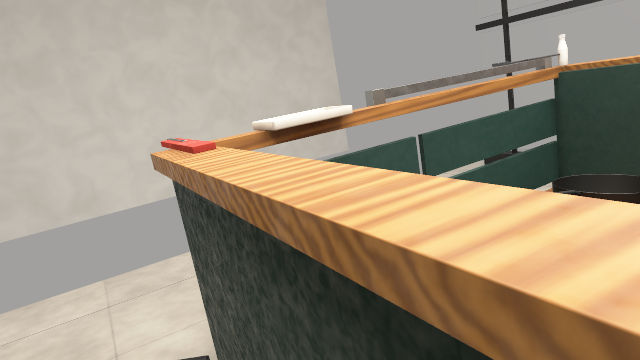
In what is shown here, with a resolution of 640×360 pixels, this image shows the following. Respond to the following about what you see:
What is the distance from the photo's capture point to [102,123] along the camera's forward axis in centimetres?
472.6

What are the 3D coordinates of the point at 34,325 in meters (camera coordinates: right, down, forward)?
(-1.580, 0.805, 2.343)

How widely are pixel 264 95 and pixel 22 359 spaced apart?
13.703ft

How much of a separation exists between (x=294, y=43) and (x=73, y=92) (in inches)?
108.49

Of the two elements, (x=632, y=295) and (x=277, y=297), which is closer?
(x=632, y=295)

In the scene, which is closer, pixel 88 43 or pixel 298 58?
pixel 88 43

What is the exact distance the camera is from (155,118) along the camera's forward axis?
16.377ft

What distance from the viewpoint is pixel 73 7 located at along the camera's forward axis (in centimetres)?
447.6

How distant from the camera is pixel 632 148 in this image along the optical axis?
7.319ft

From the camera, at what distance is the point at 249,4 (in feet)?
17.703

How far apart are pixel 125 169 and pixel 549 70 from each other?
4.362m

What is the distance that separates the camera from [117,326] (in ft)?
7.106

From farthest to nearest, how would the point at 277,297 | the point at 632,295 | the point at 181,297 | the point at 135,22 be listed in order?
the point at 135,22, the point at 181,297, the point at 277,297, the point at 632,295

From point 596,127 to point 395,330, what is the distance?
8.027ft

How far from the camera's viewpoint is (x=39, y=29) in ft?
14.281

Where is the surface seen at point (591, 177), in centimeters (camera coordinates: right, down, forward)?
(126.0, -1.2, 196.5)

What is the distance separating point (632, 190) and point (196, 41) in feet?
15.332

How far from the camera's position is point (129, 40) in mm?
4769

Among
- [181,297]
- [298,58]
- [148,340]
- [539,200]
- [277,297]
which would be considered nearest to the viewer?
[539,200]

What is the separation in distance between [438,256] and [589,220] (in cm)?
12.2

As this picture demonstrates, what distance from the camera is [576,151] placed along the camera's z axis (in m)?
2.490

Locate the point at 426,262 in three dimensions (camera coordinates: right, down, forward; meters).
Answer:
(0.078, 0.060, 0.310)

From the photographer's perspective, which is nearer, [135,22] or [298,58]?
[135,22]
